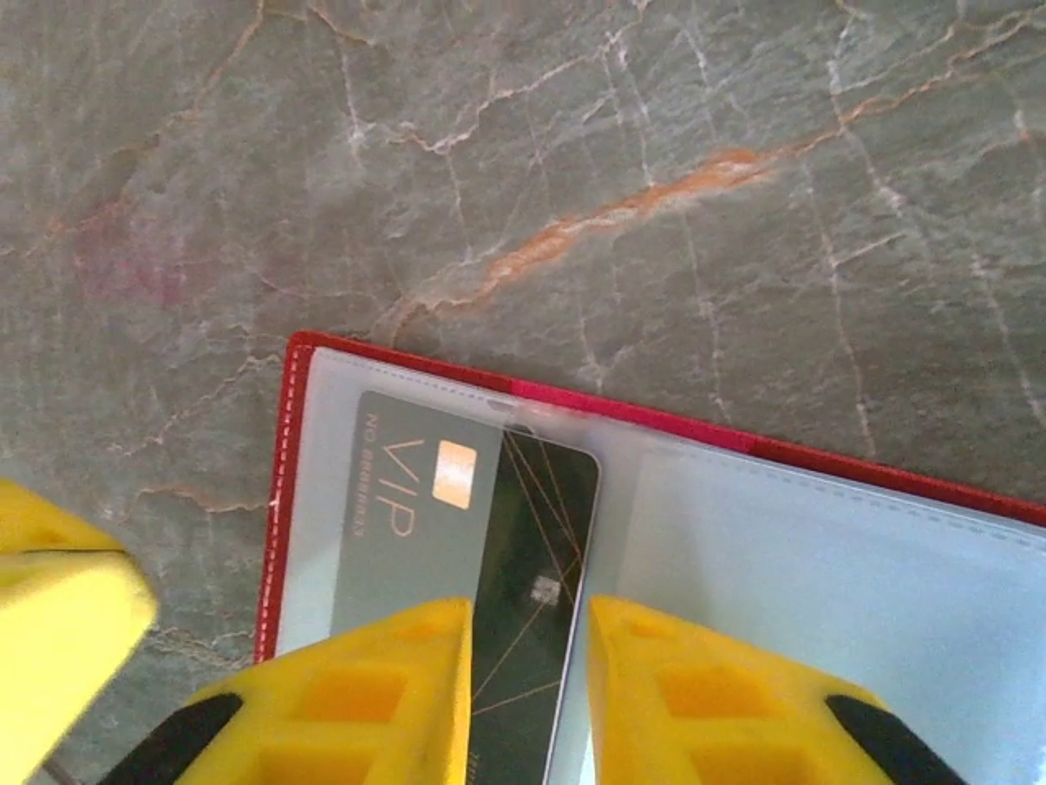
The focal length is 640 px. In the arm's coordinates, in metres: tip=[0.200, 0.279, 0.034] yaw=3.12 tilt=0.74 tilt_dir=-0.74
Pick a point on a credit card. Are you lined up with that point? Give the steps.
Credit card: pixel (466, 507)
Spot straight below the gripper: (581, 600)
Error right in the picture ≈ -0.021 m
Error up in the picture ≈ 0.014 m
Picture right, in the arm's axes = (cos(yaw), sin(yaw)) = (cos(3.12), sin(3.12)) = (-1.000, 0.022)
Picture up, in the arm's axes = (-sin(yaw), cos(yaw)) = (-0.022, -1.000)
Move = error right * picture right + error up * picture up = -0.021 * (-1.000, 0.022) + 0.014 * (-0.022, -1.000) = (0.021, -0.014) m
Target = tip + move = (0.200, 0.279) + (0.021, -0.014) = (0.221, 0.265) m
Distance to move = sqrt(0.021^2 + (-0.014)^2) = 0.025 m
Lined up (within 0.02 m)? 0.025 >= 0.02, so no
